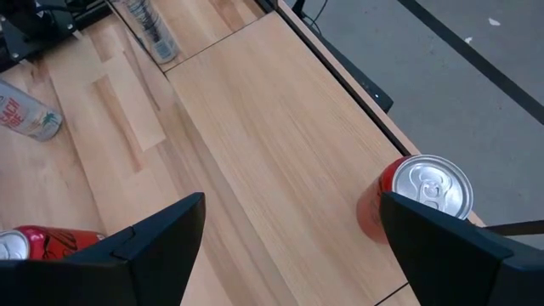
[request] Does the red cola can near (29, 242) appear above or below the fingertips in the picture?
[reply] below
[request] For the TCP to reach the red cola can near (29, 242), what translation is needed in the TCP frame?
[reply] 24.4 centimeters to the left, 11.8 centimeters down and 12.3 centimeters forward
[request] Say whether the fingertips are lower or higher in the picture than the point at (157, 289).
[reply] higher
